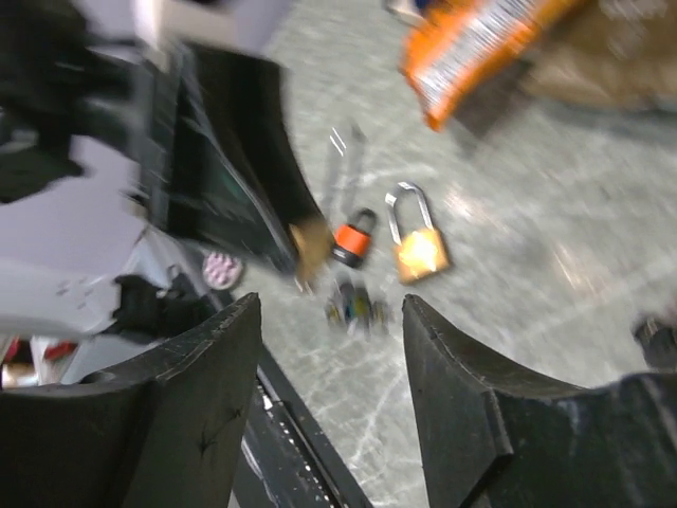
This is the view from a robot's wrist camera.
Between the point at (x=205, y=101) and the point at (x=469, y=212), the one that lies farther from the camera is the point at (x=469, y=212).
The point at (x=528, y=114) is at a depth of 418 millimetres.
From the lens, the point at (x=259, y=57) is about 236 millimetres away.
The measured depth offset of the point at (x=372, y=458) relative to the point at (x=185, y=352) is 337 millimetres.
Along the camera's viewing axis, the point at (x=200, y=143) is 213 millimetres out.
